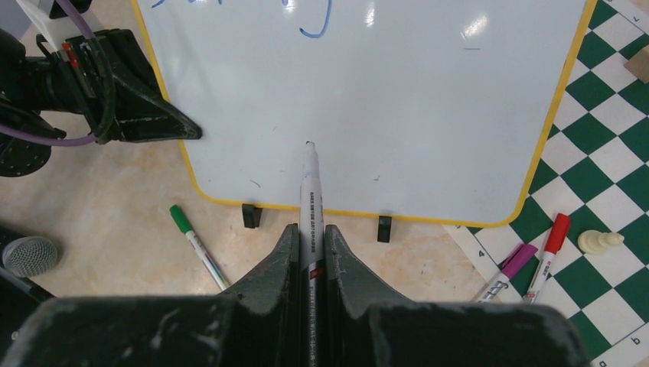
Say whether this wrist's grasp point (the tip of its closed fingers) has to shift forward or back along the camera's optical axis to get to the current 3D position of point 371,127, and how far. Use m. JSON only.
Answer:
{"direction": "forward", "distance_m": 0.150}

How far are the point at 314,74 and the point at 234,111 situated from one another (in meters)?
0.09

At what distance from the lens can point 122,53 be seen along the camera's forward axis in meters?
0.32

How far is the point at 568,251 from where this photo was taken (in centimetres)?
32.5

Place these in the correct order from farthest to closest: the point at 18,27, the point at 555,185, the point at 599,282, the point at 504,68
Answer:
the point at 18,27 > the point at 555,185 > the point at 599,282 > the point at 504,68

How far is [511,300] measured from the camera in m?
0.32

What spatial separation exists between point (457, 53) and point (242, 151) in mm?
218

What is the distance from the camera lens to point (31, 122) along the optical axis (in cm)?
33.8

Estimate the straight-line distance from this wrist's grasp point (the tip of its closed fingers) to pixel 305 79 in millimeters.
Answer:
179

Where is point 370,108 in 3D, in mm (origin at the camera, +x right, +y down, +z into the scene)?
(40, -67, 289)

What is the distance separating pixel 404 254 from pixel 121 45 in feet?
1.16

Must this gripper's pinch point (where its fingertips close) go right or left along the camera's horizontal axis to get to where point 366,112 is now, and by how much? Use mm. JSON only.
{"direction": "right", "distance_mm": 41}

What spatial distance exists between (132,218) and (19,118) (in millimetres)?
161

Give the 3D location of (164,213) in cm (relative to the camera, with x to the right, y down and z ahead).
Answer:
(-20.8, 3.6, 42.6)

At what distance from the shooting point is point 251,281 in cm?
7.9

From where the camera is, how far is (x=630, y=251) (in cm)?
31.5

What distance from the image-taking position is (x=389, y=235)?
0.35 m

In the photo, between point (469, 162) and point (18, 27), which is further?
point (18, 27)

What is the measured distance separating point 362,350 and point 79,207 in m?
0.55

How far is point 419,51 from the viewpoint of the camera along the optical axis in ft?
0.84

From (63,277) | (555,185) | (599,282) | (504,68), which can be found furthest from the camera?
(63,277)

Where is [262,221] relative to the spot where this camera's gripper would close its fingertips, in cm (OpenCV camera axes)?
(-7.0, 2.2, 24.7)

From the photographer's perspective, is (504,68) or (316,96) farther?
(316,96)

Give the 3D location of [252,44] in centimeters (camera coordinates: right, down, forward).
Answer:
(-6.2, -12.0, 28.1)

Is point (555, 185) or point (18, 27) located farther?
point (18, 27)

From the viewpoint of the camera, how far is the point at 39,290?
0.43m

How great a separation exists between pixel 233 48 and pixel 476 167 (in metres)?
0.24
